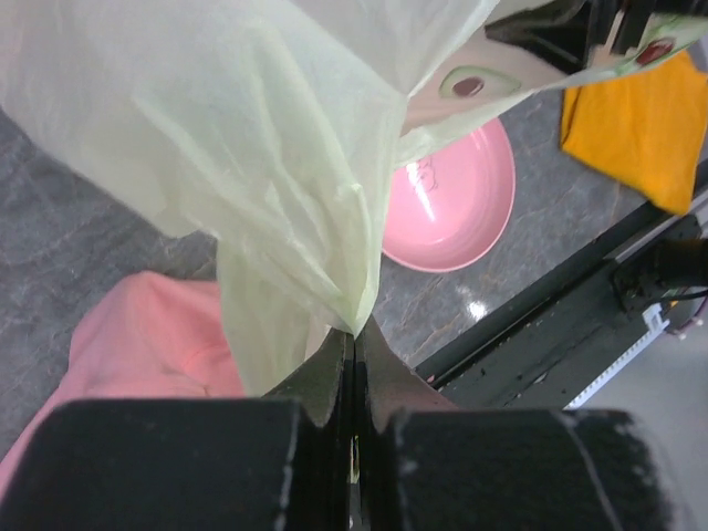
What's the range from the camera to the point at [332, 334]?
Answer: Depth: 11.9 cm.
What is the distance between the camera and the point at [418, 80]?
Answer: Its depth is about 16.3 cm.
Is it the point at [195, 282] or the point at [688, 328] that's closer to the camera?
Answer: Looks like the point at [195, 282].
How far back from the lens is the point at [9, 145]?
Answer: 30.8 cm or so.
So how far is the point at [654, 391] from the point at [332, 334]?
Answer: Estimated: 62.8 cm.
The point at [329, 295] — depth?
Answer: Approximately 13.2 cm.
